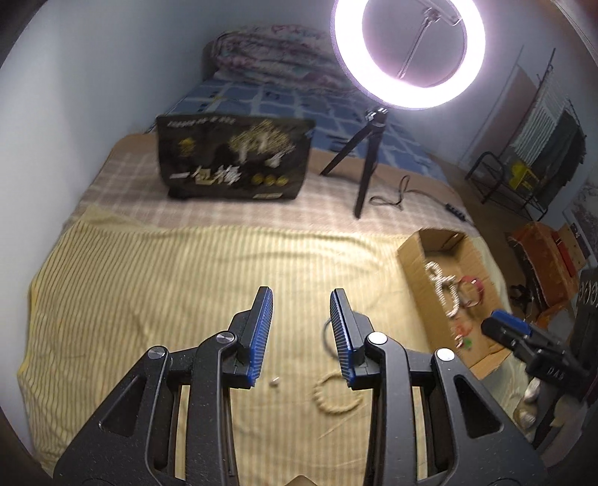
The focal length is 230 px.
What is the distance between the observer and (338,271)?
0.33 m

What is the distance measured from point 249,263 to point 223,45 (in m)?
0.97

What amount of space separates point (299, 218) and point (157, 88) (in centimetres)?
60.0

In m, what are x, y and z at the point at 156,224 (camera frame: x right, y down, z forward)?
(-0.220, -0.018, 0.307)

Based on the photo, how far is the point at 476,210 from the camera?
53.85 inches

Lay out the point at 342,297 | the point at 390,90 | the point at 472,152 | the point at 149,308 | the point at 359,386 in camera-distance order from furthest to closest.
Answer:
1. the point at 472,152
2. the point at 390,90
3. the point at 149,308
4. the point at 342,297
5. the point at 359,386

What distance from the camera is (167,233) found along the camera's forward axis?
0.964ft

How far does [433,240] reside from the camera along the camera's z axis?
37.9cm

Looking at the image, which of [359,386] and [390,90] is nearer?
[359,386]

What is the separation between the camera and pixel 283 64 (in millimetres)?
822

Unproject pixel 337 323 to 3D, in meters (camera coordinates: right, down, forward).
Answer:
(0.016, 0.038, 0.094)

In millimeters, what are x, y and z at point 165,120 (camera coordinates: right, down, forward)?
(-186, -161, 252)

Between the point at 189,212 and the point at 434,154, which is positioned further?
the point at 434,154

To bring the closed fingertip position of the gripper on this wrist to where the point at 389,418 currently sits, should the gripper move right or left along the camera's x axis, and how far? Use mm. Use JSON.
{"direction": "right", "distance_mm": 23}

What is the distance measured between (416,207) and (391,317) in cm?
30.8

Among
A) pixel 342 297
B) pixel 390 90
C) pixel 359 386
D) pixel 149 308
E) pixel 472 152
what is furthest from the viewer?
pixel 472 152

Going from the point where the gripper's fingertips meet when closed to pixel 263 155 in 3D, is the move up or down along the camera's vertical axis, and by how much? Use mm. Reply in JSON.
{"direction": "up", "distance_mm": 158}

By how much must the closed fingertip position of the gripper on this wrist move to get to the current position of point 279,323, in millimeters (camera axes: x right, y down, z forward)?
(-24, 72, 136)

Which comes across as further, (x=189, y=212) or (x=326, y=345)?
(x=189, y=212)

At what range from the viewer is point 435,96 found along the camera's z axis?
11.02 inches

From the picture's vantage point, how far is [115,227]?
0.902 feet

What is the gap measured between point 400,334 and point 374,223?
21.5 centimetres

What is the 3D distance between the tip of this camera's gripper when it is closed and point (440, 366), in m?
0.09

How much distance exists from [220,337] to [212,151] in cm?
29.9

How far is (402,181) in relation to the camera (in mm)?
559

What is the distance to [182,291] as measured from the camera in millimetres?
257

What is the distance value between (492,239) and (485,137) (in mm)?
1143
